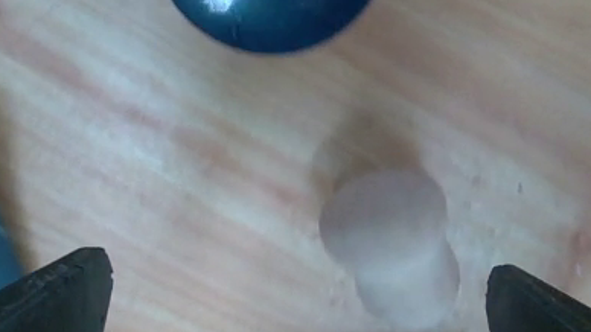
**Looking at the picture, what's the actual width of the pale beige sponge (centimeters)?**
3.2

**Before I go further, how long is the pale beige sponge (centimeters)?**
5.0

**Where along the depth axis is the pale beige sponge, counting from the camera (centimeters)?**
18.5

